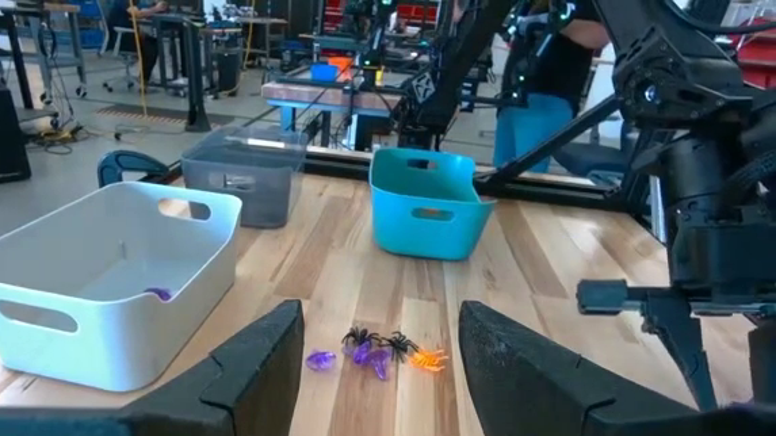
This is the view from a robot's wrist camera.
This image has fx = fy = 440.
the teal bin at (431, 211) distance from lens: 49.9 cm
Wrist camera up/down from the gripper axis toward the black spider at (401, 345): down
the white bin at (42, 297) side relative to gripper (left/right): left
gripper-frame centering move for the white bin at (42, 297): 19.6 cm left, 6.3 cm down
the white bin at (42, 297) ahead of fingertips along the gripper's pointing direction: 14.2 cm
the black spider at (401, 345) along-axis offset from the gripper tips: 22.3 cm
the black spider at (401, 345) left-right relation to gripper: right
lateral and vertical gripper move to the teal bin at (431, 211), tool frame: 8.5 cm right, 7.6 cm down
